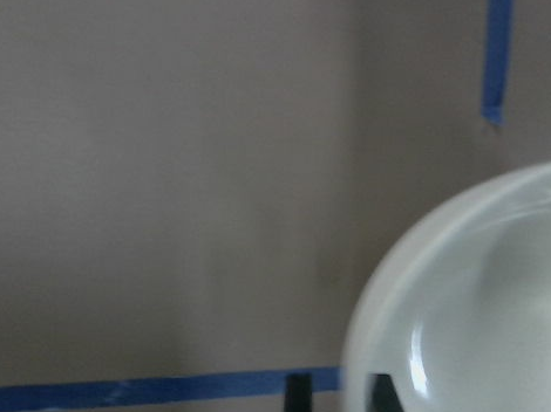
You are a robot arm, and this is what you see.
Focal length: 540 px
Camera-to-point (306, 33) range? [metres] Answer: 0.186 m
Determine whether point (178, 88) is positioned at a distance of less than 0.074 m from the camera. Return a boolean. Answer: false
does the camera sit more than 0.24 m from point (284, 27)
Return a boolean. Answer: false
At what distance from the camera does point (515, 215) appear? [metres] Answer: 0.184 m
How far is point (81, 56) from where the picture was taken? [metres] Answer: 0.177 m
Point (306, 33) from point (178, 88), distance? [metres] Answer: 0.047 m
depth from camera for point (237, 344)
[metres] Answer: 0.200 m
Judging from the image, how far is point (284, 27) from point (81, 56)? [metres] Answer: 0.067 m
